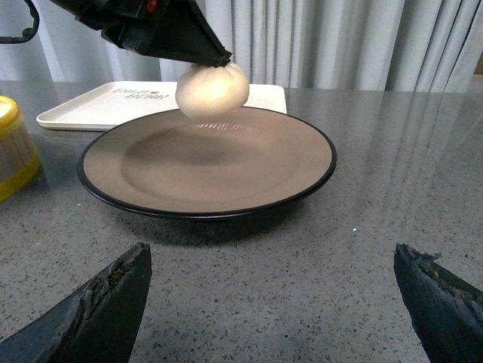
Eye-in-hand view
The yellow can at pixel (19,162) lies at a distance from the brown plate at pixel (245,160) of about 231 mm.
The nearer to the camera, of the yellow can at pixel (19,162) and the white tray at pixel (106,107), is the yellow can.
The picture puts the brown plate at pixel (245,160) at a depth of 314 mm.
